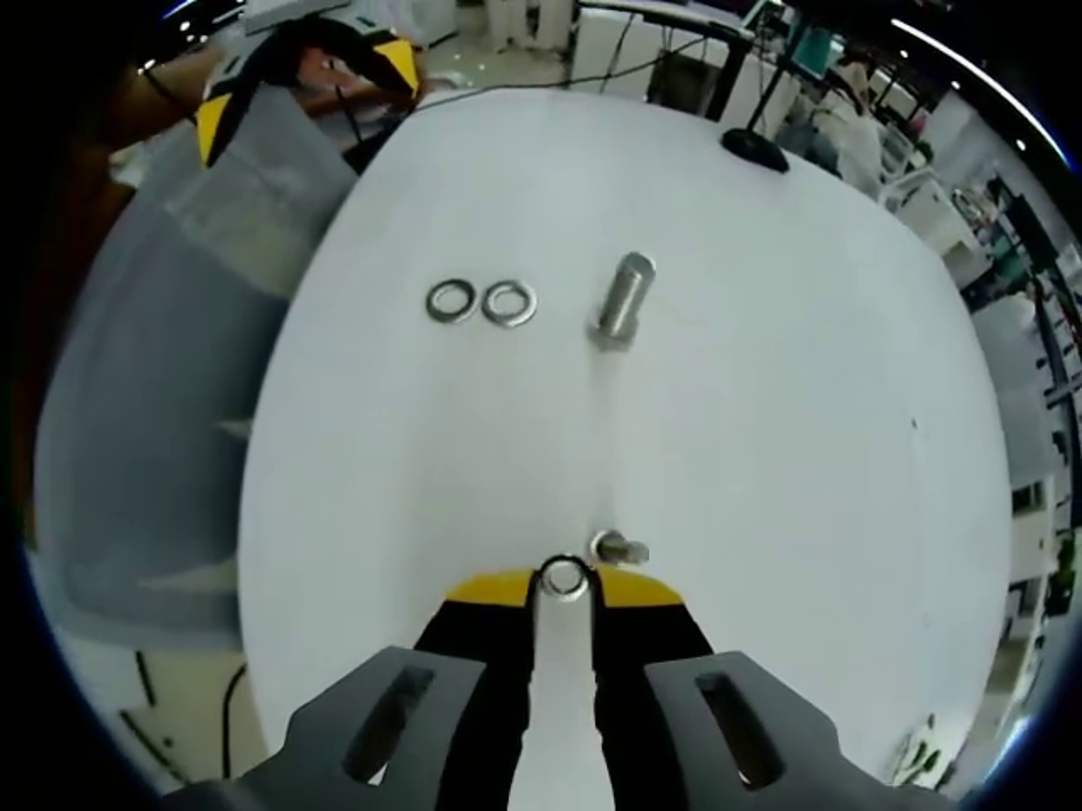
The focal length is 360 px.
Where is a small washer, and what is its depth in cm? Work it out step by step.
Location: (504, 288)
Opposite edges: (482, 304), (536, 304)
Size in pixels = 536 - 482 = 54 px
Real size ≈ 3.5 cm
Depth = focal length * real size / size in pixels = 360 * 3.5 / 54 = 23.3 cm
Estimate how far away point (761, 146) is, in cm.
31.9
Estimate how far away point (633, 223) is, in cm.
26.0
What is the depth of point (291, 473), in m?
0.178
